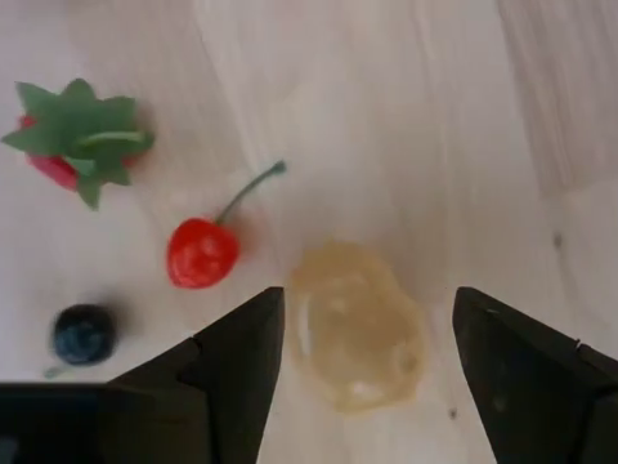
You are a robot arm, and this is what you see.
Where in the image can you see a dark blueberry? (84, 334)
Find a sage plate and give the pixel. not found
